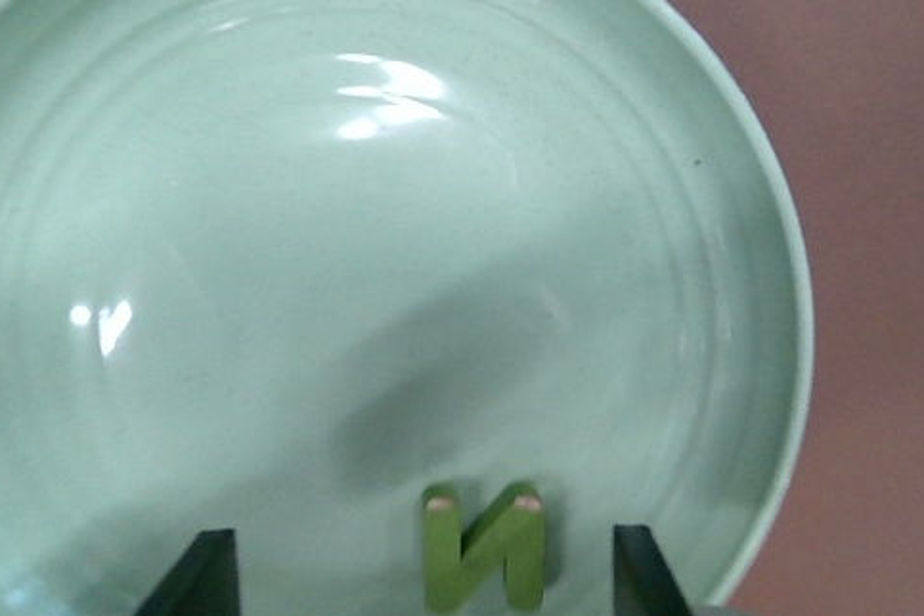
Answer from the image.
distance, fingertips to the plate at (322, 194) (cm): 8
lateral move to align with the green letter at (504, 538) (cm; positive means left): -2
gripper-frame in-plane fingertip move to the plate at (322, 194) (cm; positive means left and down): [2, -8]
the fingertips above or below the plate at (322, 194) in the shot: below
